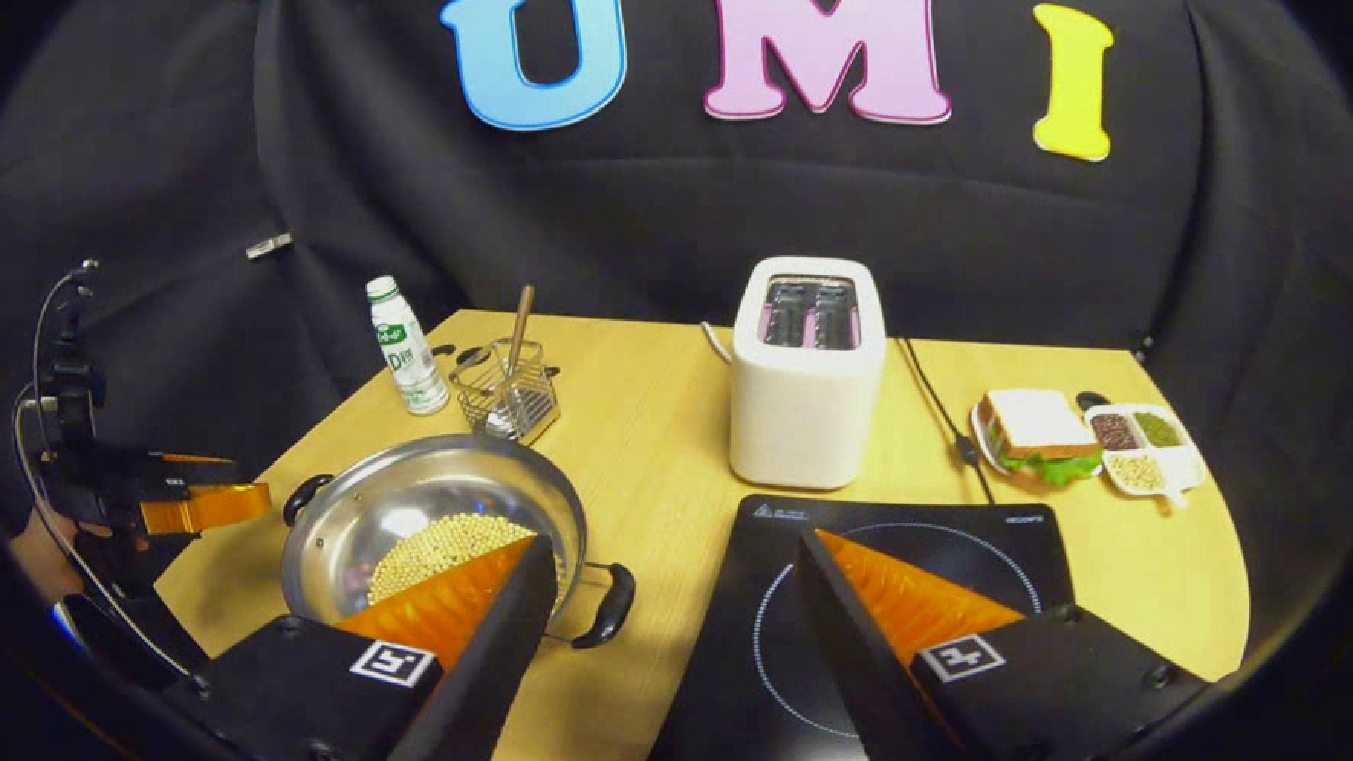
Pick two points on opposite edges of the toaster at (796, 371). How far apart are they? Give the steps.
Actual span ≈ 12.0 cm
Edges: (733, 366), (879, 379)
Apparent span = √((879 - 733)² + (379 - 366)²) = 147 px
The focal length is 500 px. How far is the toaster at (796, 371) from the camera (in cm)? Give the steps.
Depth = focal length · actual span / apparent span = 500 · 12.0 / 147 = 40.8 cm
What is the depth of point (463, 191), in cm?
76.0
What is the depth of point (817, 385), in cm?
37.8
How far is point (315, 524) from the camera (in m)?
0.307
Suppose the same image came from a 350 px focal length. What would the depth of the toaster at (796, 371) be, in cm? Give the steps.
Depth = focal length · actual span / apparent span = 350 · 12.0 / 147 = 28.6 cm
